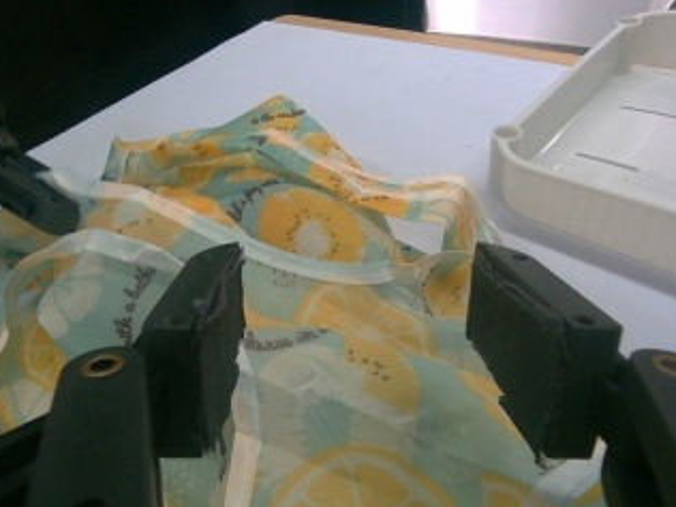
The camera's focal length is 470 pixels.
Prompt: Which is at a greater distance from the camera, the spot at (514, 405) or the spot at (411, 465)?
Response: the spot at (411, 465)

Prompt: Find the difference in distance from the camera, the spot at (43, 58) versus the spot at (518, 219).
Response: ~74.9 centimetres

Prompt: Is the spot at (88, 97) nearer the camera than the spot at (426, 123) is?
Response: nope

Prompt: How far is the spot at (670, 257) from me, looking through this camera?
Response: ~21.7 centimetres

